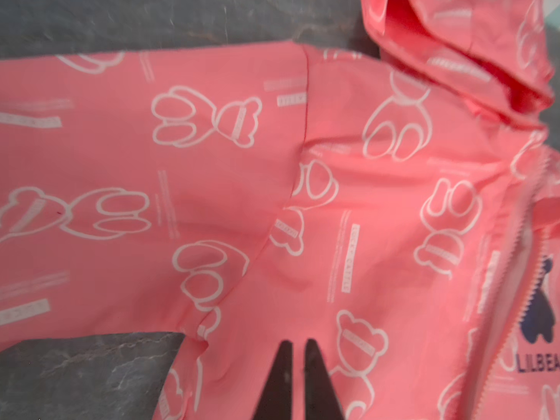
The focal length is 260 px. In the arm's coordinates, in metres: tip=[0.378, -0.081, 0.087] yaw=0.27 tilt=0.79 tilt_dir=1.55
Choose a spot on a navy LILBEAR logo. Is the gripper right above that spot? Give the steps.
Navy LILBEAR logo: pixel (538, 321)
Spot straight below the gripper: (266, 333)
Error right in the image ≈ 0.205 m
Error up in the image ≈ 0.000 m
Image right, in the arm's axes = (cos(yaw), sin(yaw)) = (cos(0.27), sin(0.27)) = (0.964, 0.267)
Image up, in the arm's axes = (-sin(yaw), cos(yaw)) = (-0.267, 0.964)
Move = error right · image right + error up · image up = 0.205 · (0.964, 0.267) + 0.000 · (-0.267, 0.964) = (0.198, 0.055) m
Target = tip + move = (0.378, -0.081) + (0.198, 0.055) = (0.576, -0.026) m
Distance to move = √(0.198² + 0.055²) = 0.205 m
Lined up (within 0.02 m)? 0.205 ≥ 0.02, so no
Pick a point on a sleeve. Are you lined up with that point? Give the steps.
Sleeve: pixel (110, 170)
Spot straight below the gripper: (266, 333)
Error right in the image ≈ -0.094 m
Error up in the image ≈ 0.084 m
Image right, in the arm's axes = (cos(yaw), sin(yaw)) = (cos(0.27), sin(0.27)) = (0.964, 0.267)
Image up, in the arm's axes = (-sin(yaw), cos(yaw)) = (-0.267, 0.964)
Move = error right · image right + error up · image up = -0.094 · (0.964, 0.267) + 0.084 · (-0.267, 0.964) = (-0.113, 0.056) m
Target = tip + move = (0.378, -0.081) + (-0.113, 0.056) = (0.265, -0.025) m
Distance to move = √((-0.113)² + 0.056²) = 0.126 m
Lined up (within 0.02 m)? 0.126 ≥ 0.02, so no
